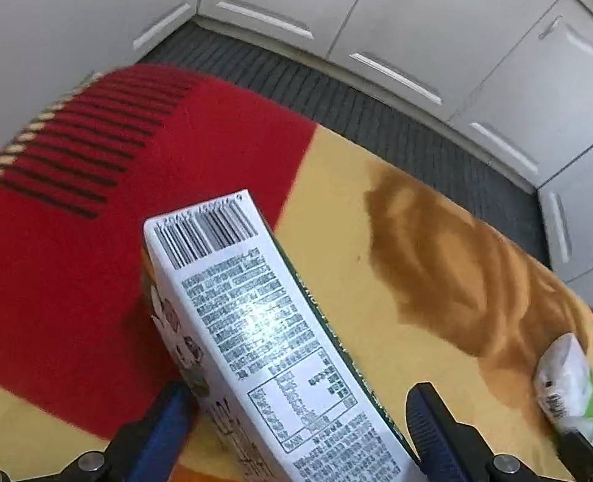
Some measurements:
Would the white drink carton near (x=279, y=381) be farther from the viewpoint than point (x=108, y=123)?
no
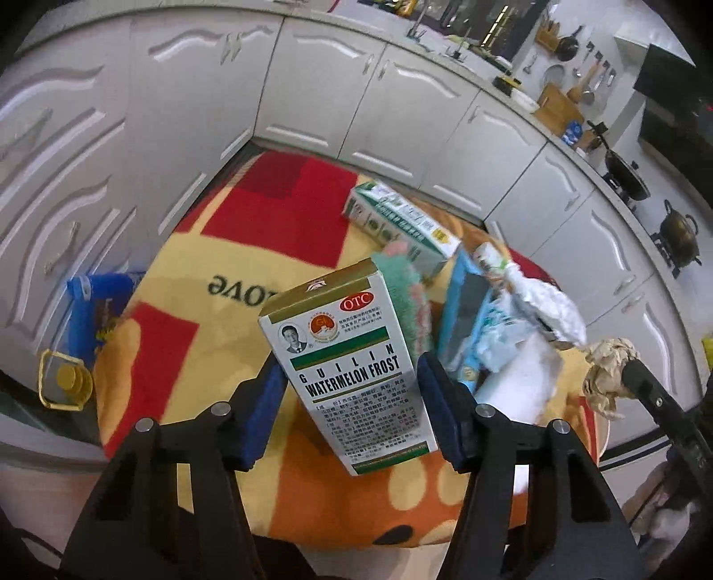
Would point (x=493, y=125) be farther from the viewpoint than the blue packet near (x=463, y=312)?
yes
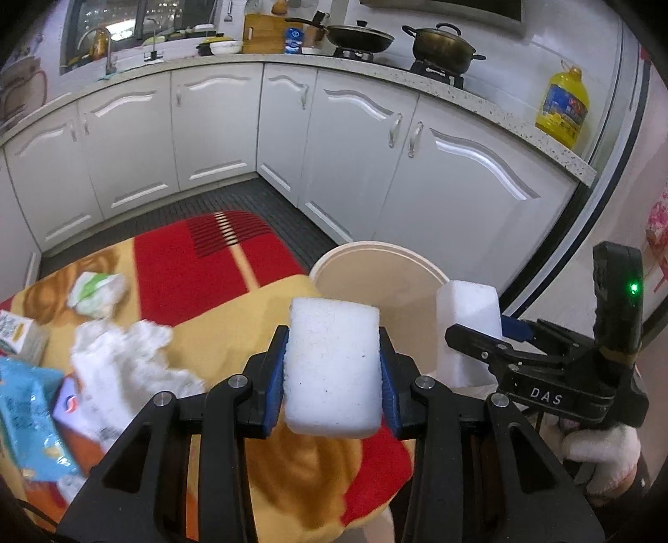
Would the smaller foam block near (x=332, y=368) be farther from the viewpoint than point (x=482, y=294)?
no
